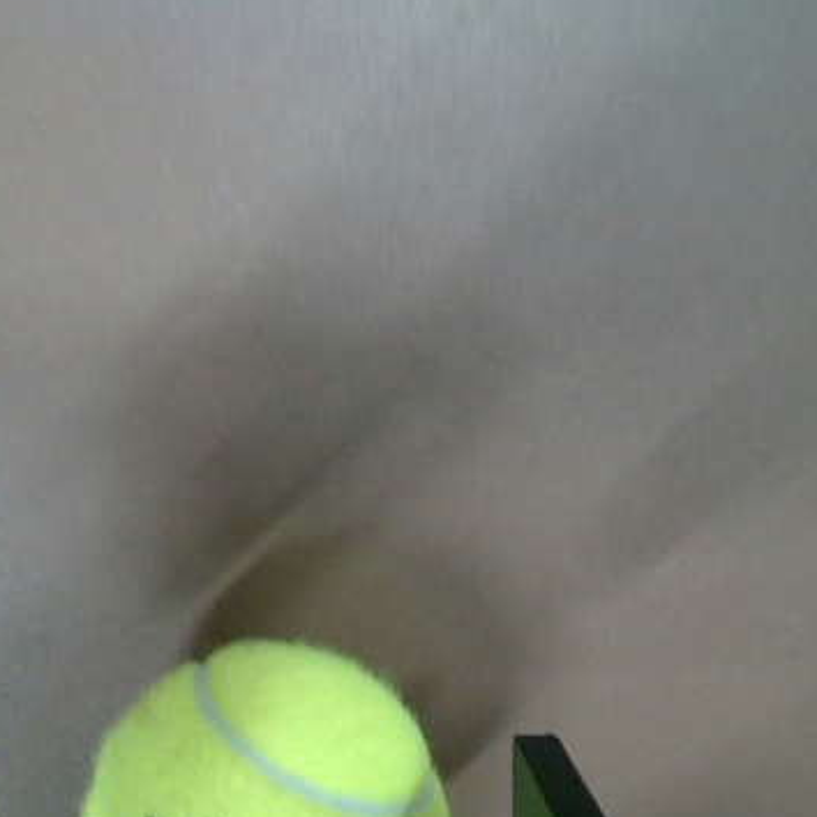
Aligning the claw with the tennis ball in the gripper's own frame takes 0.3 centimetres to the right and 0.2 centimetres down.
